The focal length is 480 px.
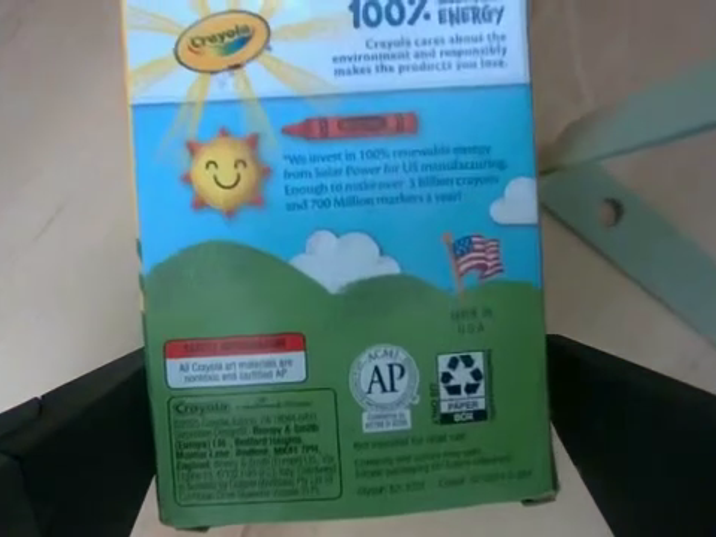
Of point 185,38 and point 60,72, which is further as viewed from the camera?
point 60,72

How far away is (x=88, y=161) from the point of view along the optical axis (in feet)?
0.335

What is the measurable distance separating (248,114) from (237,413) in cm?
5.1

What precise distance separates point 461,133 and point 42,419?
0.256ft

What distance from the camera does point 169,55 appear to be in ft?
0.260

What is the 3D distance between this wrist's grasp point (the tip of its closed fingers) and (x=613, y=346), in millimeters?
59

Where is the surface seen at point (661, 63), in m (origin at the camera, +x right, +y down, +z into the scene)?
(0.070, -0.047, 0.117)

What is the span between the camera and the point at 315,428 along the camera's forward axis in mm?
82

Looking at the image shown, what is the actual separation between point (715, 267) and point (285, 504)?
0.111 metres

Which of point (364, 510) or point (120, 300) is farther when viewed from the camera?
point (120, 300)

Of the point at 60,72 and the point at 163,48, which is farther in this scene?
the point at 60,72

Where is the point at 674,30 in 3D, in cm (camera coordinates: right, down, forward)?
(7.3, -5.5, 11.7)

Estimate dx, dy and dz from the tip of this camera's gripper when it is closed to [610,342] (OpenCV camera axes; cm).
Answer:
(5.8, -0.3, 0.8)

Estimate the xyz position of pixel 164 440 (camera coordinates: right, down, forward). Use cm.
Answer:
(-3.3, 2.9, 8.0)

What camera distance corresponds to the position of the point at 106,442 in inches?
2.85

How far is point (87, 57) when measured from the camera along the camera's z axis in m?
0.101

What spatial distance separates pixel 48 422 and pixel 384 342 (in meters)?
0.052

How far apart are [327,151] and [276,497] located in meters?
0.060

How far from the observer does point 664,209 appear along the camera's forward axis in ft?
0.386

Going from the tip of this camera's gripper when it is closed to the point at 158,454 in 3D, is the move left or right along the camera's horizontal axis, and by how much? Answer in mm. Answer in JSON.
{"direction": "left", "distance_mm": 36}

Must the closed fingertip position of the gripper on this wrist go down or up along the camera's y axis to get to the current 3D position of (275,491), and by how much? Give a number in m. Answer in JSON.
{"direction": "down", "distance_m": 0.018}

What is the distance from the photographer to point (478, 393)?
3.35 inches

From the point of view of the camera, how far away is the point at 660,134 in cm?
11.7

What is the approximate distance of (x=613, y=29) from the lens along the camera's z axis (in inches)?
4.52
